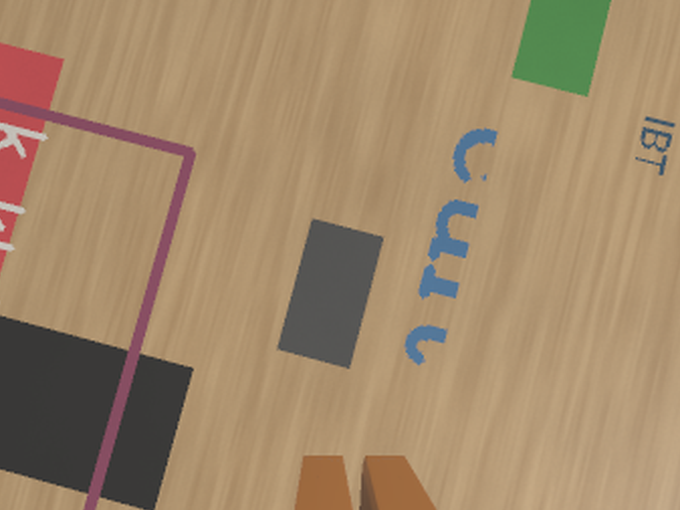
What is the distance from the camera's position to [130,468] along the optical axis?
202 millimetres

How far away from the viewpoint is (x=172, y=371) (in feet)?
0.68

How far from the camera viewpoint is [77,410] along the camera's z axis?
20.4cm

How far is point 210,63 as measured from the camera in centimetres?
22.3

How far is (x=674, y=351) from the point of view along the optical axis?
22.2 centimetres

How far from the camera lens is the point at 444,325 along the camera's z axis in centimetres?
21.7

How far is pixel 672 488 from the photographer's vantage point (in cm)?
21.5

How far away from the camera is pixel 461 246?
0.22 metres

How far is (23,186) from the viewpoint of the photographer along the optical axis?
21.3cm
